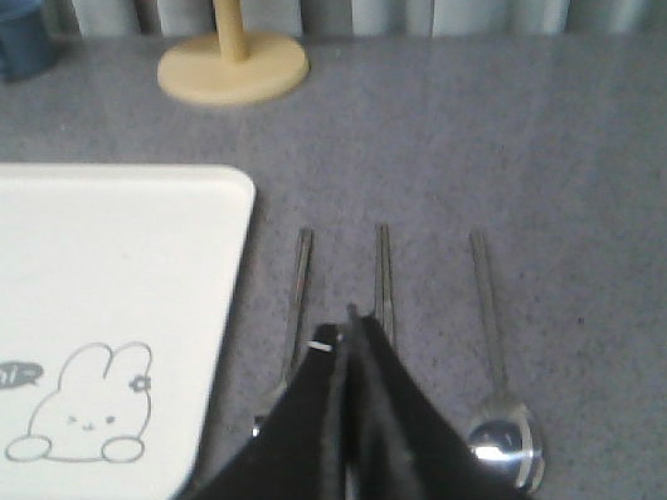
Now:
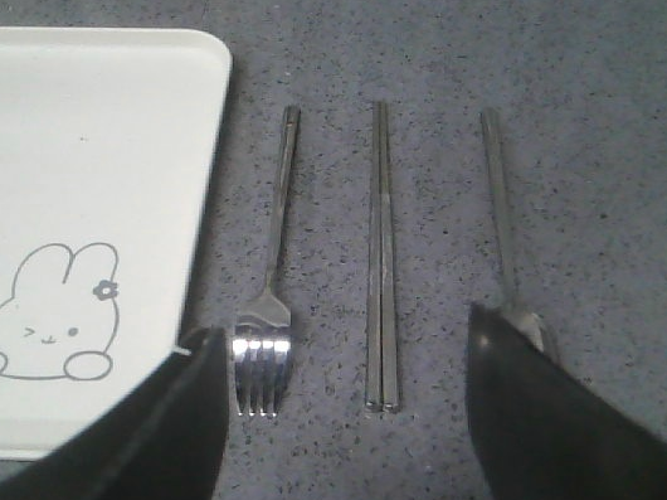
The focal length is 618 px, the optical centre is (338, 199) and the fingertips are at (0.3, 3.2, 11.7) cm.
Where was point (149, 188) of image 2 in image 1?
[180, 296]
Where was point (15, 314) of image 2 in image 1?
[60, 404]
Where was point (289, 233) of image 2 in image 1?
[302, 335]
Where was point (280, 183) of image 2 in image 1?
[295, 292]
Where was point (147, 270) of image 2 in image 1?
[177, 366]
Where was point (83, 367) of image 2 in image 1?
[118, 450]
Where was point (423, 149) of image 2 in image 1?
[420, 263]
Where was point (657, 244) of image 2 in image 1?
[629, 345]
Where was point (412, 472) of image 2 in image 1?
out of view
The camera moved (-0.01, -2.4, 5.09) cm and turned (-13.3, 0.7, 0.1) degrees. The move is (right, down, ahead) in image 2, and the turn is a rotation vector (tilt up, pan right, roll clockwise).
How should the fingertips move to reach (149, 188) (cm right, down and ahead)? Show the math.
In image 1: (180, 296)
Lens distortion: small
Without the rotation = (180, 296) rotated by (13.3, -0.7, -0.1) degrees = (173, 152)
Parallax in y = 152 − 188 = -36 px
Pixels from centre = 152 − 199 = -47 px
Depth = (focal length × move down − pixels from centre × move ahead) ÷ parallax = (618 × (-2.4) − (-47) × 5.09) ÷ (-36) = (-1483.2 − (-239.23)) ÷ (-36) = -1243.97 ÷ (-36) = 34.6 cm
Right of the camera = (x − centre x) × depth ÷ focal length = (149 − 338) × 34.6 ÷ 618 = -10.6 cm
Down from the camera = (y − centre y) × depth ÷ focal length = (188 − 199) × 34.6 ÷ 618 = -0.6 cm
Offset = (right, down, depth) − fingertips = (-10.6, -0.6, 34.6) − (0.3, 3.2, 11.7) = (-10.9, -3.8, 22.9) cm
Between the fingers? no
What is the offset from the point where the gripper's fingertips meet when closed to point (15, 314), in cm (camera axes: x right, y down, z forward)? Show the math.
In image 1: (60, 404)
Lens distortion: small
Without the rotation = (60, 404) rotated by (13.3, -0.7, -0.1) degrees = (65, 255)
Parallax in y = 255 − 314 = -59 px
Pixels from centre = 255 − 199 = 56 px
Depth = (focal length × move down − pixels from centre × move ahead) ÷ parallax = (618 × (-2.4) − 56 × 5.09) ÷ (-59) = (-1483.2 − 285.04) ÷ (-59) = -1768.24 ÷ (-59) = 30.0 cm
Right of the camera ≈ -15.5 cm
Down from the camera ≈ 5.5 cm
Offset = (right, down, depth) − fingertips = (-15.5, 5.5, 30.0) − (0.3, 3.2, 11.7) = (-15.8, 2.3, 18.3) cm
Between the fingers? no
